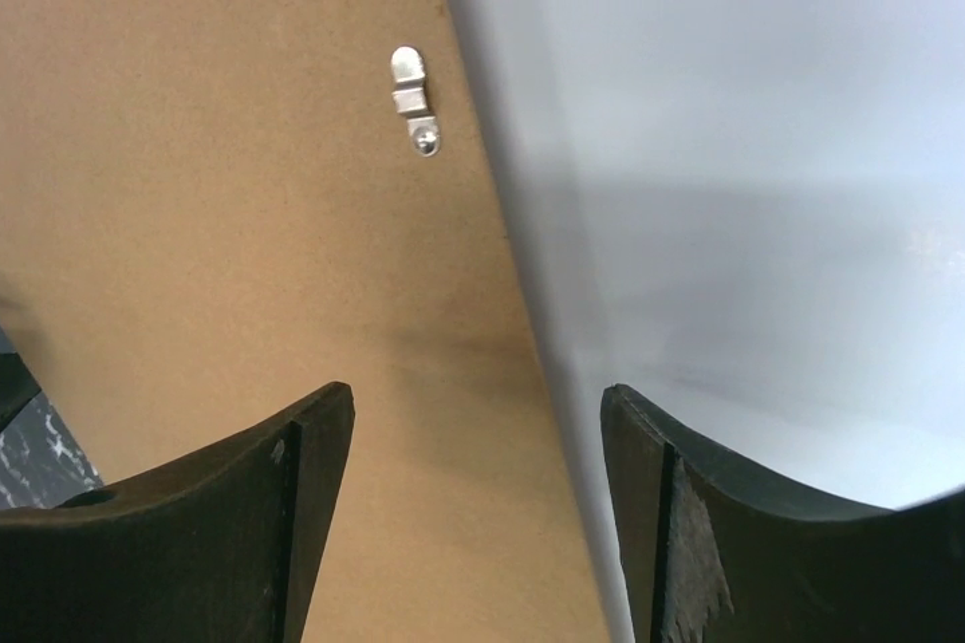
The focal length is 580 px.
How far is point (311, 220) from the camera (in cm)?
17.0
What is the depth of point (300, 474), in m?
0.111
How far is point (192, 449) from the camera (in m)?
0.270
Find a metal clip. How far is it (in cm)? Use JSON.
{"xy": [409, 74], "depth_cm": 13.7}
